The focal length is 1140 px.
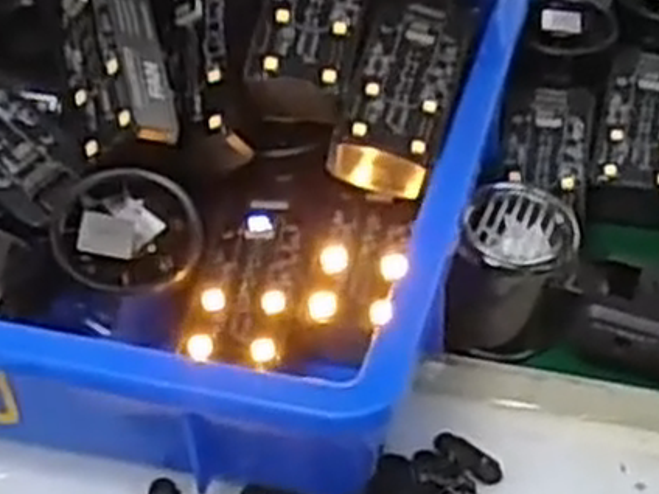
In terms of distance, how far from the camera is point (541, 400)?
1.490 feet

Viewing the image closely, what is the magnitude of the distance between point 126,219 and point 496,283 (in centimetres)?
15.3

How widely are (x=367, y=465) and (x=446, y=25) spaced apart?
20.3 centimetres

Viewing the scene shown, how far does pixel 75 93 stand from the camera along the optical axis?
1.583ft

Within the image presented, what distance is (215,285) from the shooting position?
464 millimetres

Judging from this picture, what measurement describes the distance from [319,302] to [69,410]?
0.11 meters

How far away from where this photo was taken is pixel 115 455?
0.44 metres

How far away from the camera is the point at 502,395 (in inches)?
18.00

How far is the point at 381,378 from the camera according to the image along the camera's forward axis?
1.207 ft

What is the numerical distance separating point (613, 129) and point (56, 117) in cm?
26.3

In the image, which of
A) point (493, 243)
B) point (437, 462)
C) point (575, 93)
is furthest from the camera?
point (575, 93)

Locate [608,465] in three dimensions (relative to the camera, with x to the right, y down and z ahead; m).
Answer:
(0.103, 0.081, 0.414)

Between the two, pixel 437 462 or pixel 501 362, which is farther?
pixel 501 362

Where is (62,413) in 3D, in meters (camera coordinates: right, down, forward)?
(-0.105, 0.066, 0.450)

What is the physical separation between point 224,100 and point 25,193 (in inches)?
3.59

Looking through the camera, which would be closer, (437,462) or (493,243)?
(437,462)

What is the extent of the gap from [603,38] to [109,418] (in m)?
0.32

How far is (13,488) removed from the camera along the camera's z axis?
0.43m

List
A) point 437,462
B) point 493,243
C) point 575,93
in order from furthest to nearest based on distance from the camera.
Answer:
point 575,93
point 493,243
point 437,462

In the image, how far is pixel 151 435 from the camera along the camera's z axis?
0.44 meters

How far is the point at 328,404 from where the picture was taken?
0.36 meters

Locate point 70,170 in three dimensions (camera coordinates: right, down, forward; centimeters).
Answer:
(-10.8, -3.2, 48.2)
